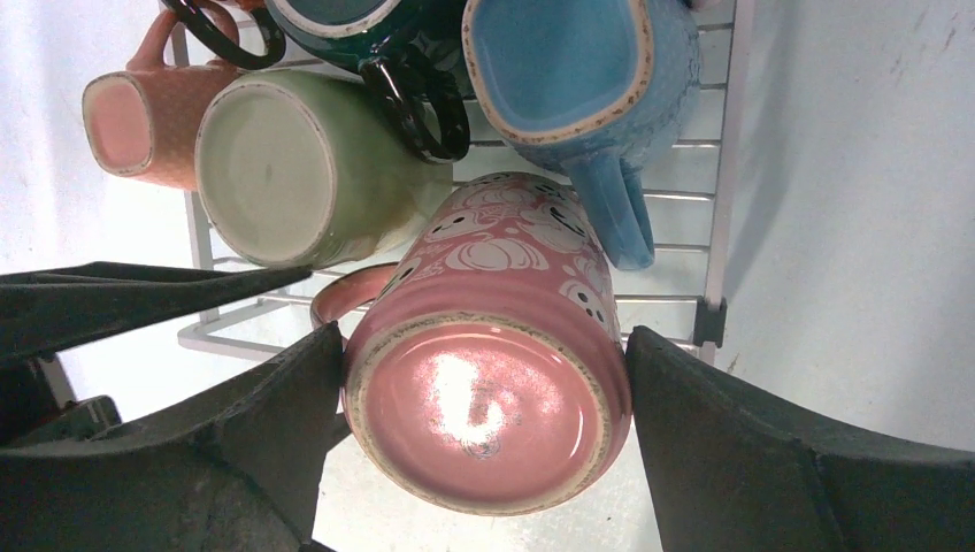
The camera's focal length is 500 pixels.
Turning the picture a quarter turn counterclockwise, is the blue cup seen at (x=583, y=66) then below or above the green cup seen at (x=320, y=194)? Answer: Above
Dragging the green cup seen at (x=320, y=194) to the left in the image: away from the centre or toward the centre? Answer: Away from the centre
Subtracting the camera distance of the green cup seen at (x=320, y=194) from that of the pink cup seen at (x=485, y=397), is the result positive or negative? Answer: Negative
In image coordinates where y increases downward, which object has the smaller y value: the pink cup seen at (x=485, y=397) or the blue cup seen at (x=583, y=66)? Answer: The blue cup
